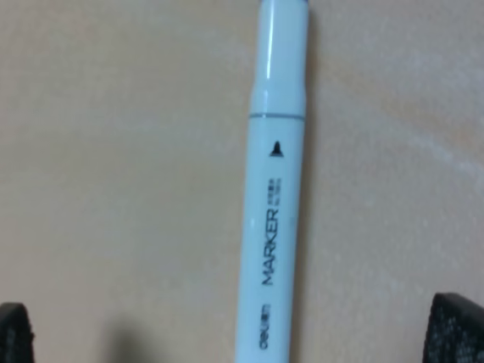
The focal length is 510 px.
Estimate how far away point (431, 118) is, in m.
0.15
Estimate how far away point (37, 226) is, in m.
0.15
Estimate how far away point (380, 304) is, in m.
0.15
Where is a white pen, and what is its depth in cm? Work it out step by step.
Pixel: (277, 102)
Edges: (245, 202), (299, 205)
Apparent span = √((299 - 245)² + (205 - 202)²) = 54 px
Physical span ≈ 1.5 cm
Distance = focal length × physical span / apparent span = 510 × 1.5 / 54 = 14.2 cm
